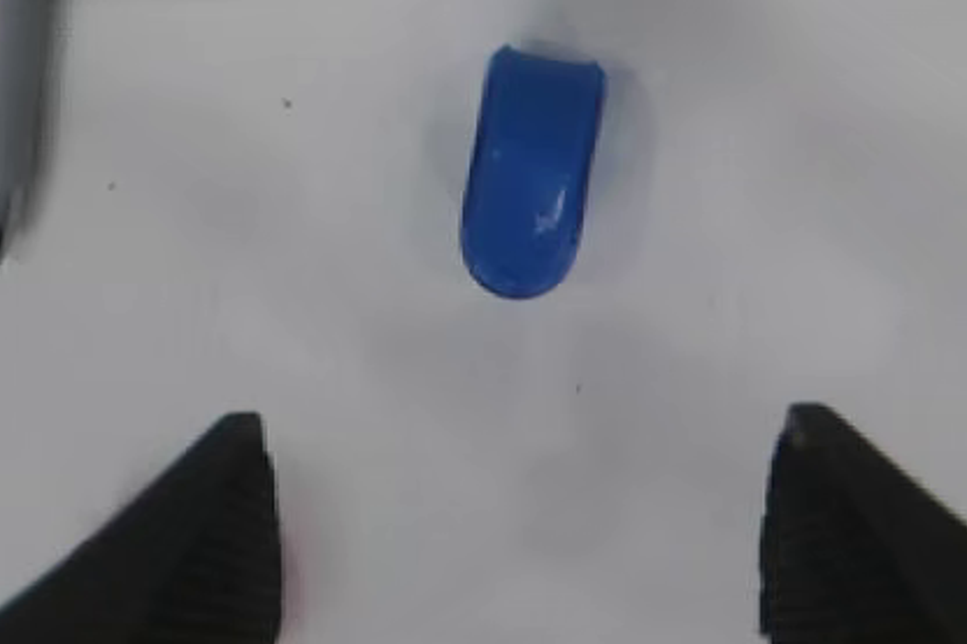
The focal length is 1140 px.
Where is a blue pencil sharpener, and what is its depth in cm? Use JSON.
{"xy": [533, 175], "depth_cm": 17.7}
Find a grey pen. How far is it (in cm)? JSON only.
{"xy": [12, 38], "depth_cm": 20.1}
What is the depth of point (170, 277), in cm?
22.0
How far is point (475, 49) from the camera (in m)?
0.21
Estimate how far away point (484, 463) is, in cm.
22.6
